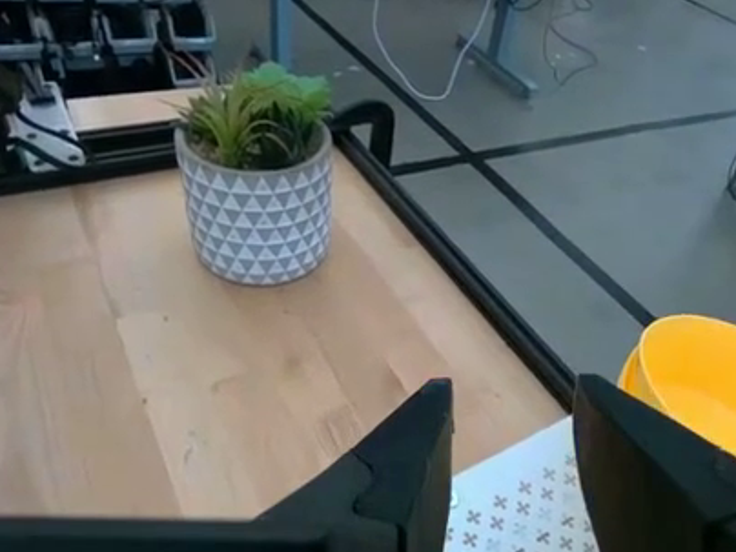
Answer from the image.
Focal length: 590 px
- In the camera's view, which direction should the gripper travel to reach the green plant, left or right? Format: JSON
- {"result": "left"}
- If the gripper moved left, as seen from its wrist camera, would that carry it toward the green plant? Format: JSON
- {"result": "yes"}
